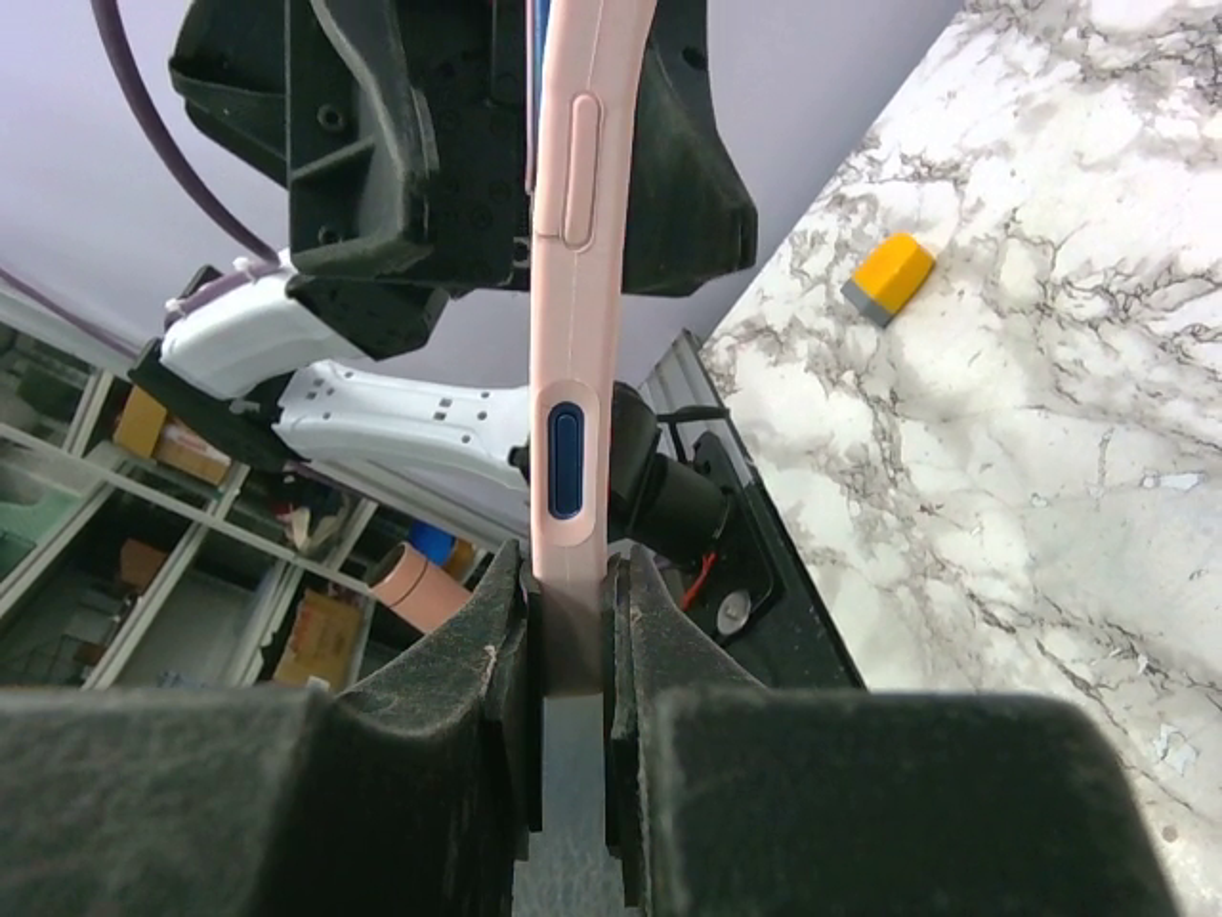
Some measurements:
required jaw opening for the small yellow block: 5.1 cm
the pink phone case at pixel (596, 37) depth estimate: 8.9 cm
